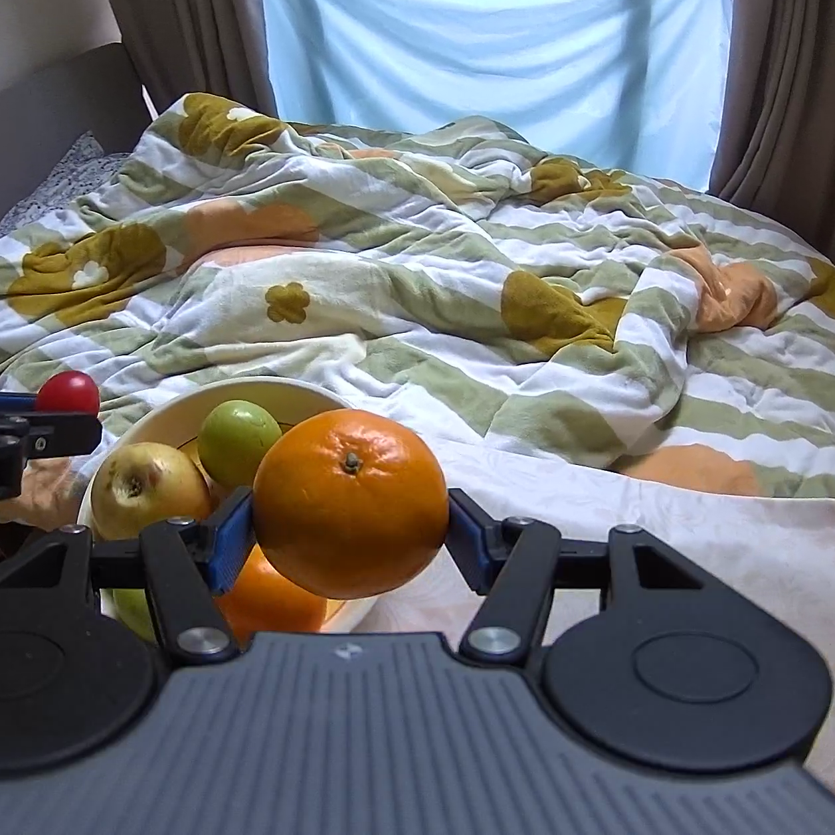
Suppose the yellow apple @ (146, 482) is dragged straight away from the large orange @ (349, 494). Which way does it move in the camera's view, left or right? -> left
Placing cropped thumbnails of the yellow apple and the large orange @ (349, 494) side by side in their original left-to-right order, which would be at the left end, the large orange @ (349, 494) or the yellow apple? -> the yellow apple
